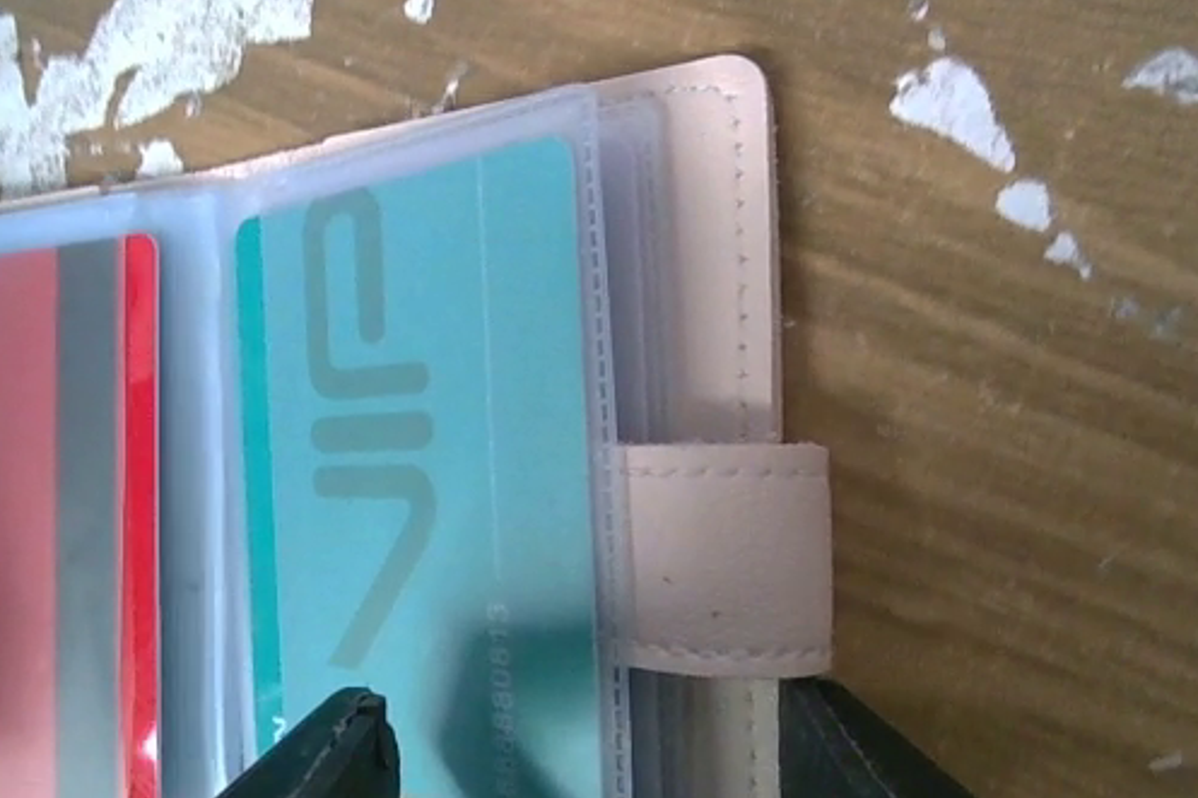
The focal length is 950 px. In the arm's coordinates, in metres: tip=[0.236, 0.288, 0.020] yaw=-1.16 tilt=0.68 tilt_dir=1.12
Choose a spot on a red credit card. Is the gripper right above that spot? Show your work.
Red credit card: pixel (15, 461)
Spot straight below the gripper: (589, 740)
Offset right in the image ≈ -0.088 m
Offset up in the image ≈ 0.028 m
Image right, in the arm's axes = (cos(yaw), sin(yaw)) = (cos(-1.16), sin(-1.16)) = (0.399, -0.917)
Image up, in the arm's axes = (-sin(yaw), cos(yaw)) = (0.917, 0.399)
Move = offset right × image right + offset up × image up = -0.088 × (0.399, -0.917) + 0.028 × (0.917, 0.399) = (-0.009, 0.092) m
Target = tip + move = (0.236, 0.288) + (-0.009, 0.092) = (0.227, 0.380) m
Distance to move = √((-0.009)² + 0.092²) = 0.092 m
Lined up (within 0.02 m)? 0.092 ≥ 0.02, so no
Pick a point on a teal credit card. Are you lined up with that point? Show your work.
Teal credit card: pixel (413, 314)
Spot straight below the gripper: (589, 740)
Offset right in the image ≈ -0.020 m
Offset up in the image ≈ 0.045 m
Image right, in the arm's axes = (cos(yaw), sin(yaw)) = (cos(-1.16), sin(-1.16)) = (0.399, -0.917)
Image up, in the arm's axes = (-sin(yaw), cos(yaw)) = (0.917, 0.399)
Move = offset right × image right + offset up × image up = -0.020 × (0.399, -0.917) + 0.045 × (0.917, 0.399) = (0.033, 0.036) m
Target = tip + move = (0.236, 0.288) + (0.033, 0.036) = (0.269, 0.324) m
Distance to move = √(0.033² + 0.036²) = 0.049 m
Lined up (within 0.02 m)? 0.049 ≥ 0.02, so no
